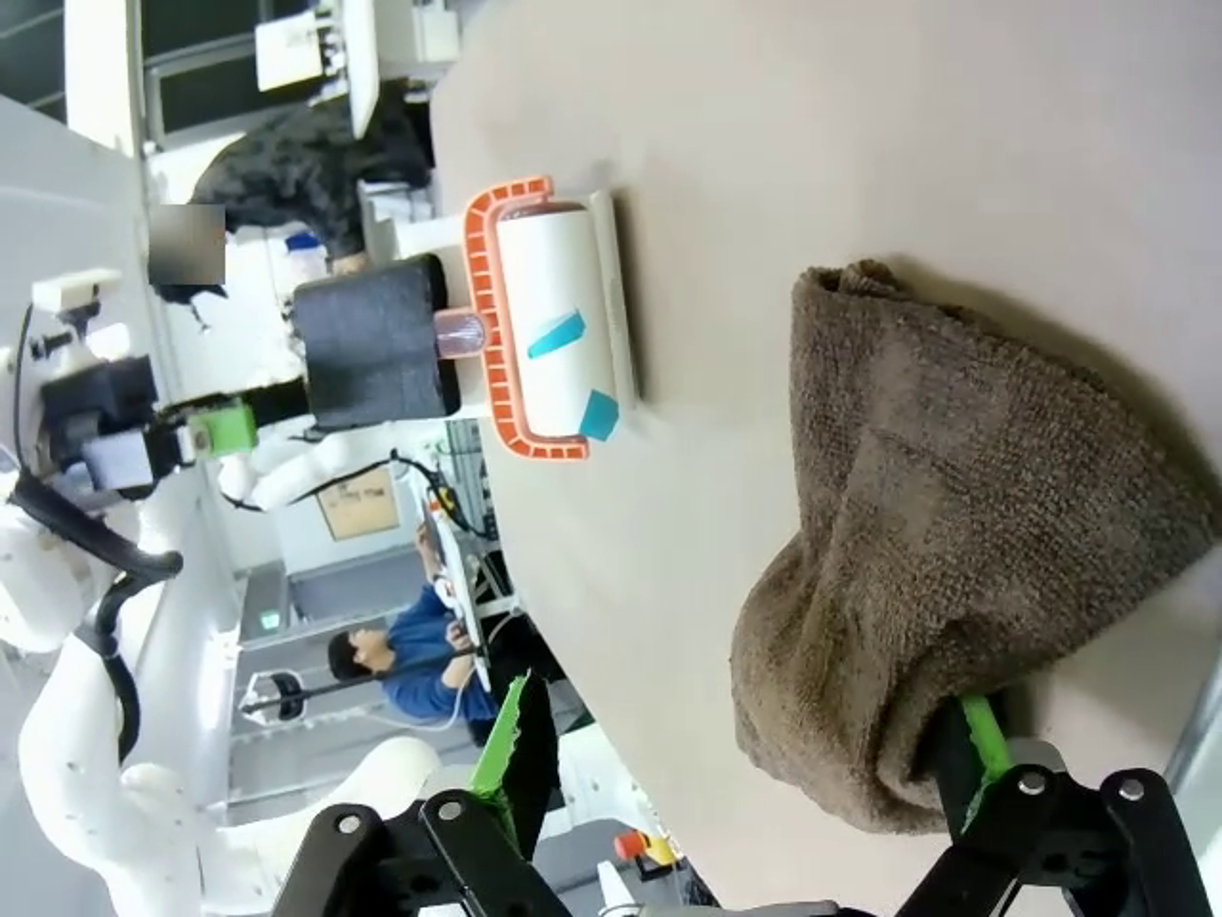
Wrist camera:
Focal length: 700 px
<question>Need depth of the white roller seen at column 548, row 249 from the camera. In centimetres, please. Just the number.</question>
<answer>28.7</answer>
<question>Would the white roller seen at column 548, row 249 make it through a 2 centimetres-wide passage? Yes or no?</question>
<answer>no</answer>
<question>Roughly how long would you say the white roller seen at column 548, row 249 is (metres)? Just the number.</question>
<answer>0.099</answer>
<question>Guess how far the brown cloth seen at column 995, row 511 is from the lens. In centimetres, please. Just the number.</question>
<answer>12.2</answer>
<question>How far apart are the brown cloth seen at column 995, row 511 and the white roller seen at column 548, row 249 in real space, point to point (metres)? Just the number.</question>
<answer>0.219</answer>
